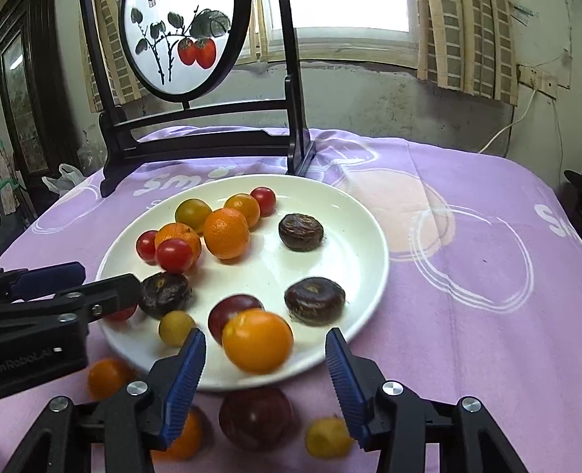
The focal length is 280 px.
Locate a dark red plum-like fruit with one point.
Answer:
(233,311)

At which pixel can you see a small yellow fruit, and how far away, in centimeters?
(329,438), 11.9 centimeters

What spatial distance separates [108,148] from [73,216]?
14.7 centimetres

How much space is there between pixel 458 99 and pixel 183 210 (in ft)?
3.168

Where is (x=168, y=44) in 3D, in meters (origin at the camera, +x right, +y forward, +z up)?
(-0.172, 0.317, 0.295)

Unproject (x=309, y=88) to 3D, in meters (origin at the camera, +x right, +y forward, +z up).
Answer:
(0.073, 0.899, 0.526)

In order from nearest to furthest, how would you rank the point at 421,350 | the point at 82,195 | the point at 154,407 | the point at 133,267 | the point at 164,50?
the point at 154,407, the point at 421,350, the point at 133,267, the point at 164,50, the point at 82,195

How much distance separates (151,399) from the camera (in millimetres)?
66

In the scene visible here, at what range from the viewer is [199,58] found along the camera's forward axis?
0.308 metres

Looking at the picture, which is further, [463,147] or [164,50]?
[463,147]

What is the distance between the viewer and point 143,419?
5.8 cm

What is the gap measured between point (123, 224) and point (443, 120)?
0.998 meters

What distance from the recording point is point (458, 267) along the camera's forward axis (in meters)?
0.227

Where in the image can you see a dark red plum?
(256,418)

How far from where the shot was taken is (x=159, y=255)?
205 millimetres

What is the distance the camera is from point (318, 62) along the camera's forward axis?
32.64 inches

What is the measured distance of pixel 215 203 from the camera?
1.049 ft

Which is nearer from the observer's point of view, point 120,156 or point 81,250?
point 81,250

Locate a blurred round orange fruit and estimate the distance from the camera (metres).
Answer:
(258, 340), 0.129 metres

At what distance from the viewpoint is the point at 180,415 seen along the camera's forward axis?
0.071 metres

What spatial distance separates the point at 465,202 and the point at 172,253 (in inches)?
13.12
